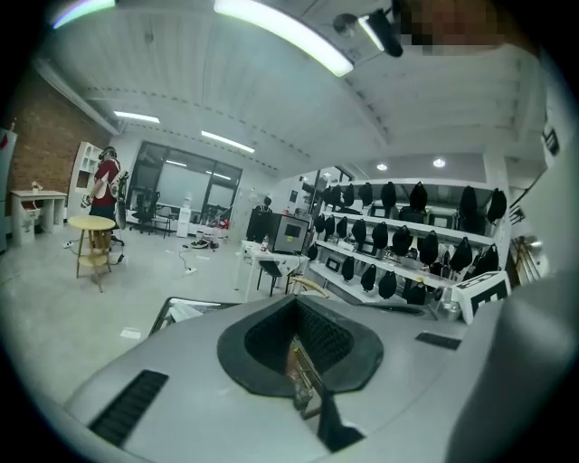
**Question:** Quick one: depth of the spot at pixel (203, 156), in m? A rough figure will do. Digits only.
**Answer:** 3.59

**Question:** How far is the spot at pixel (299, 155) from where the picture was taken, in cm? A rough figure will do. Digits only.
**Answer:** 310

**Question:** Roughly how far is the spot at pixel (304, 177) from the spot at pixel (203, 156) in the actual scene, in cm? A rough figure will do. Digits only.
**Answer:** 394

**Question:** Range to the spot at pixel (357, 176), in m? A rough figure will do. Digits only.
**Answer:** 7.08

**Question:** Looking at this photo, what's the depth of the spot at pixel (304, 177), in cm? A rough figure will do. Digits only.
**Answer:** 564

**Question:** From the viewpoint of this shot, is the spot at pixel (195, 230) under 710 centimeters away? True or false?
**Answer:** true

